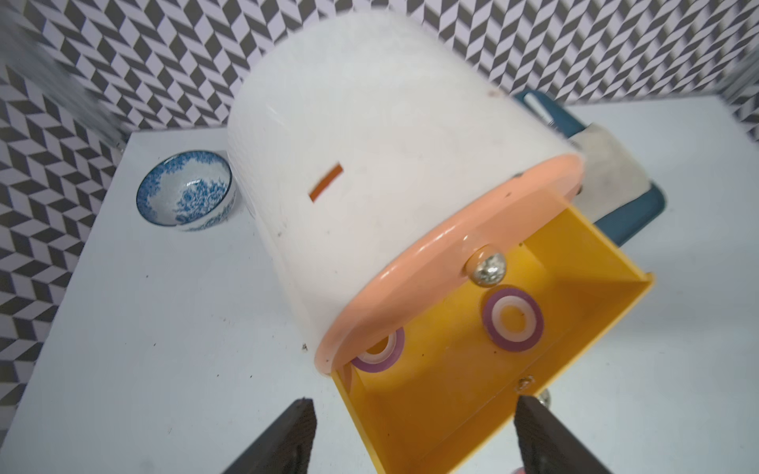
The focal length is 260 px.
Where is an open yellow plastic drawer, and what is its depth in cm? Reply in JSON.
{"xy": [452, 369], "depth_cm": 24.2}
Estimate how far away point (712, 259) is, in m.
0.38
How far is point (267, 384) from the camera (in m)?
0.32
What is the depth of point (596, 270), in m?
0.23
